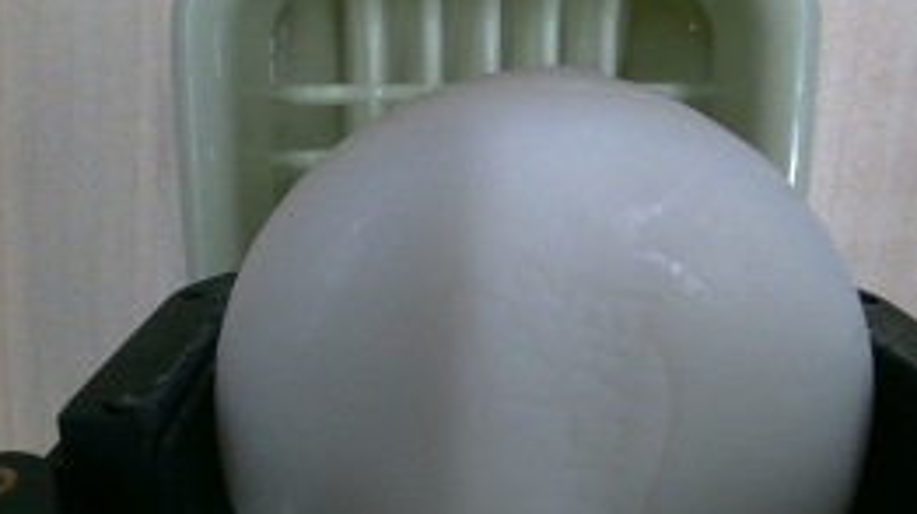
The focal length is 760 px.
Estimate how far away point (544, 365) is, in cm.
6.5
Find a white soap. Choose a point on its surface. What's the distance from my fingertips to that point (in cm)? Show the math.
Where the fingertips would meet: at (516, 323), depth: about 11.4 cm
White soap: at (547, 379), depth: about 6.5 cm
Ahead = object depth - fingertip depth = 6.5 - 11.4 = -4.9 cm
Right of the fingertips: about -0.1 cm
Down from the fingertips: about 0.2 cm
Distance = sqrt(ahead^2 + right^2 + down^2) = sqrt((-4.9)^2 + (-0.1)^2 + 0.2^2) = 4.9 cm
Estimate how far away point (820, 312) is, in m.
0.069
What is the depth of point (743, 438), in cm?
6.7
